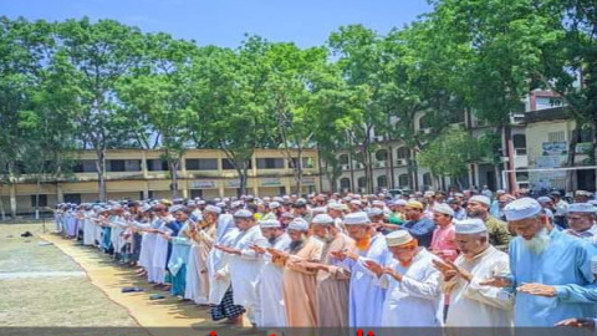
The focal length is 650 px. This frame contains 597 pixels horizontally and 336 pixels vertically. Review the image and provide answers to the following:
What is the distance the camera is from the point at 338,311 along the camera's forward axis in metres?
6.48

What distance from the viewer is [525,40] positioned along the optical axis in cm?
2215

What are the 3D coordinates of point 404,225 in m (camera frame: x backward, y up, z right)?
(-8.36, -0.75, 1.38)

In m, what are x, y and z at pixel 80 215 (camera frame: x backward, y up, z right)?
(-25.84, -1.87, -8.49)

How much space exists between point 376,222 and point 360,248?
2.42m

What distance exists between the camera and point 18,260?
65.0ft

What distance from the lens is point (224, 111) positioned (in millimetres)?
34530

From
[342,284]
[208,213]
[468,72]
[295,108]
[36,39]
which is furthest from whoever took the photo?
[36,39]

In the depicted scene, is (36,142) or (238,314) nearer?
(238,314)

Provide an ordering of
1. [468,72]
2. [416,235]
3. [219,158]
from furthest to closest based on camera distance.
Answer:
[219,158]
[468,72]
[416,235]

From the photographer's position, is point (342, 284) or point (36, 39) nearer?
point (342, 284)

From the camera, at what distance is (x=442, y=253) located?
6253 mm

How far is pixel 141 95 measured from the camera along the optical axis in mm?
36901

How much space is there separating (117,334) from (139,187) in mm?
45957

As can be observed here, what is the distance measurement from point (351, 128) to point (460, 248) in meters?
31.7

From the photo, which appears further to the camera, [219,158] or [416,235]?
[219,158]

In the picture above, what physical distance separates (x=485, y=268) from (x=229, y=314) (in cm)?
521

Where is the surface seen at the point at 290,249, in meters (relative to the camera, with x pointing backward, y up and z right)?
(-7.29, -0.91, -0.09)

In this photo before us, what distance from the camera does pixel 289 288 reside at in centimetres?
703

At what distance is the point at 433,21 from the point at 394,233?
25.5m

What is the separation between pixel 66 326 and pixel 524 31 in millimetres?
18149

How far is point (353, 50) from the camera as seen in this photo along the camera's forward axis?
33550 millimetres

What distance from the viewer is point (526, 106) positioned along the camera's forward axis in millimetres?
38204
